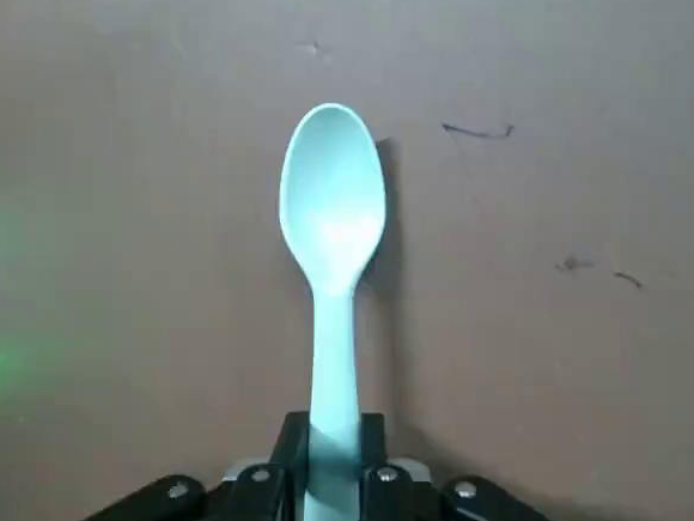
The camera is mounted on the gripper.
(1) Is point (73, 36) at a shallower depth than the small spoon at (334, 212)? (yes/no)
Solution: No
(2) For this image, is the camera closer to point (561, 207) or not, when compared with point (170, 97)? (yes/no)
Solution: Yes
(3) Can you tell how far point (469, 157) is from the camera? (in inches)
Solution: 5.3 in
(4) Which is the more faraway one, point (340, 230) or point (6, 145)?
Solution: Point (6, 145)
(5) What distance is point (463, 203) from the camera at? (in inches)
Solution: 5.5 in
